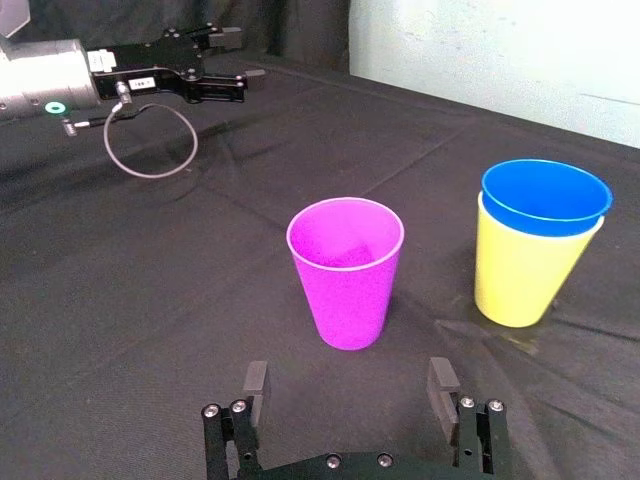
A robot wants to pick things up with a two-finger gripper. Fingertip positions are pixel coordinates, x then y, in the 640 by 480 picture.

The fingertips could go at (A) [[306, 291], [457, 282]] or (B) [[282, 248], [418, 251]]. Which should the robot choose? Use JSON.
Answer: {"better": "B", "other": "finger_hits_object"}

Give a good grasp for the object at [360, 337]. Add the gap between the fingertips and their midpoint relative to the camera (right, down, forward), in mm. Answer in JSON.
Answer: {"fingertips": [[275, 272], [418, 265]], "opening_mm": 85, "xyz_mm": [13, 14, 234]}

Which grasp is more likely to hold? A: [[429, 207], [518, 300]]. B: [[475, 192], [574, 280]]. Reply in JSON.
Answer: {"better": "B", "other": "slips"}

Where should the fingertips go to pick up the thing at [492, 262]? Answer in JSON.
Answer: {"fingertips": [[457, 209], [613, 249]]}

